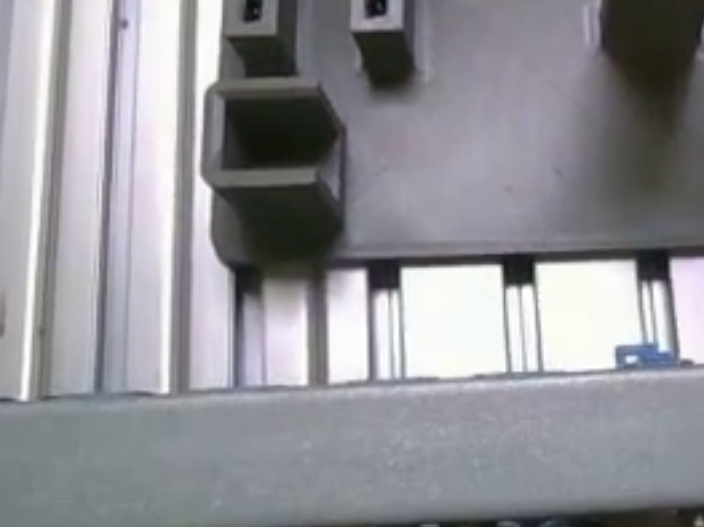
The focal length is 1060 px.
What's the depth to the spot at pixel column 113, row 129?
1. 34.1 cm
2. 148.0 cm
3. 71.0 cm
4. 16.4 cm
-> 1.
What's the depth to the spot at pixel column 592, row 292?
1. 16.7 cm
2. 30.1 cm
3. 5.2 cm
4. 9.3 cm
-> 2.
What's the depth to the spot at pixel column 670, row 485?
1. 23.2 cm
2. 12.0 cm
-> 2.
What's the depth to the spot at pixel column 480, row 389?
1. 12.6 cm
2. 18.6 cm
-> 1.
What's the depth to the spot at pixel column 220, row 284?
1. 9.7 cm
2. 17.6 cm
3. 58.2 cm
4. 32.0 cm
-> 4.
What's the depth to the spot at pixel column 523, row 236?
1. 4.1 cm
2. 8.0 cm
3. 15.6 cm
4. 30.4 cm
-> 4.
